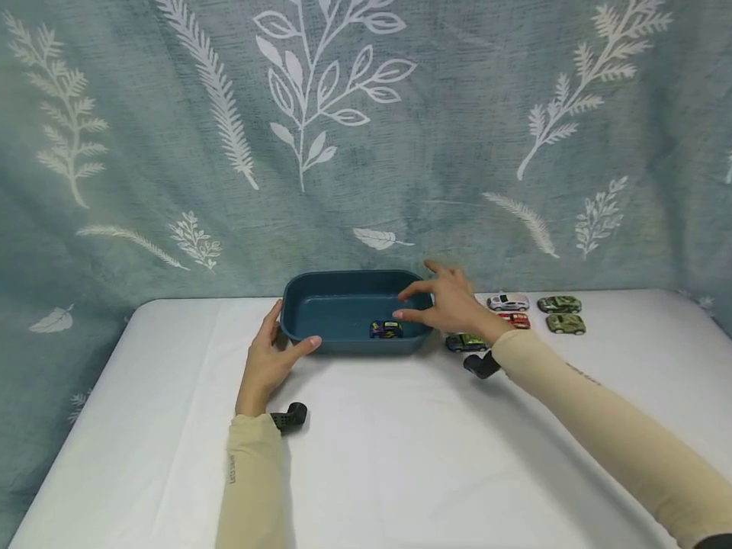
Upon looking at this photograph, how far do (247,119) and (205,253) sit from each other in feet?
0.918

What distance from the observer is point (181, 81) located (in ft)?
1.332

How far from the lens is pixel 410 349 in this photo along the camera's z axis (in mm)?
628

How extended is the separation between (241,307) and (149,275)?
0.601ft

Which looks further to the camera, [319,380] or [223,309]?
[223,309]

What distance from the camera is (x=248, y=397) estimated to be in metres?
0.494

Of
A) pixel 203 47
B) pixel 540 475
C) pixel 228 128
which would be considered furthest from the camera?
pixel 540 475

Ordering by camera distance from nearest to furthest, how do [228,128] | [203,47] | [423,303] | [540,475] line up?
[203,47], [228,128], [540,475], [423,303]

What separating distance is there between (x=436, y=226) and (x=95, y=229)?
53.7cm

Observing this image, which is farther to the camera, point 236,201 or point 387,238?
point 387,238

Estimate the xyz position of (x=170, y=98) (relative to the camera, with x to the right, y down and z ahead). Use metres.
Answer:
(-0.230, -0.231, 0.418)

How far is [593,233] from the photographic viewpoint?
0.629m

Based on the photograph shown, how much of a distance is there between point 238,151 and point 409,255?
1.092 ft

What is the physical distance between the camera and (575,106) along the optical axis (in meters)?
0.478

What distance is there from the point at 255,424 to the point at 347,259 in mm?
328

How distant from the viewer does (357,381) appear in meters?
0.588

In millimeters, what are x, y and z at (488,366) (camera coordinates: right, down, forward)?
(156, 133, 516)

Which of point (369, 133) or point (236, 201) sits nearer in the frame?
point (369, 133)

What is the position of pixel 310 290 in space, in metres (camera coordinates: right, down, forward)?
(-0.107, 0.035, 0.716)

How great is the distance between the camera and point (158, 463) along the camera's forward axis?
0.485 metres

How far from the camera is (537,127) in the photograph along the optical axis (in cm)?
47.3

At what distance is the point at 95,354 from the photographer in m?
0.591

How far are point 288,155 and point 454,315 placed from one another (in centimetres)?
31.4
